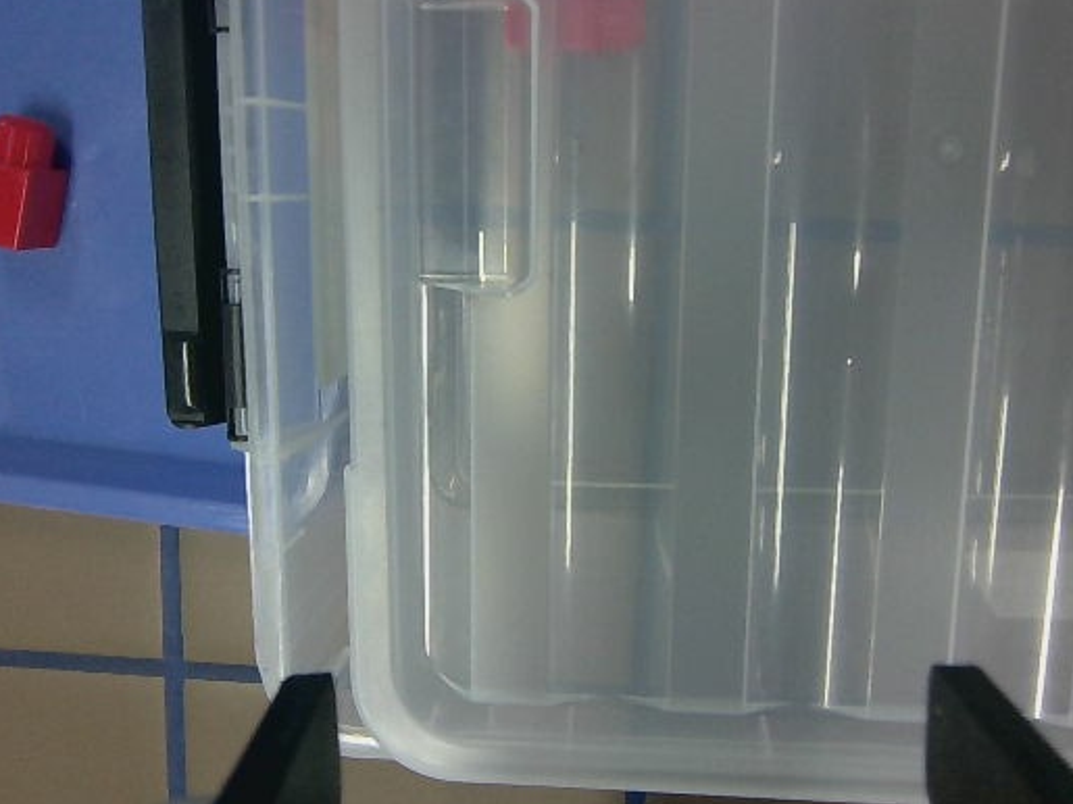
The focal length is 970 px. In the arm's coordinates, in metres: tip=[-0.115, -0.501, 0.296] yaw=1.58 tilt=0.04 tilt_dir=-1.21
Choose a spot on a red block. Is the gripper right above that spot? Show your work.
Red block: pixel (11, 194)
Going straight down, the gripper lands at: (608, 382)
Offset right in the image ~ -0.264 m
Offset up in the image ~ 0.094 m
Image right, in the arm's axes = (cos(yaw), sin(yaw)) = (cos(1.58), sin(1.58)) = (-0.009, 1.000)
Image up, in the arm's axes = (-sin(yaw), cos(yaw)) = (-1.000, -0.009)
Move = offset right * image right + offset up * image up = -0.264 * (-0.009, 1.000) + 0.094 * (-1.000, -0.009) = (-0.092, -0.265) m
New position = tip + move = (-0.115, -0.501) + (-0.092, -0.265) = (-0.207, -0.766) m
Distance to move = sqrt((-0.092)**2 + (-0.265)**2) = 0.281 m
Lined up (within 0.02 m)? 0.281 >= 0.02, so no
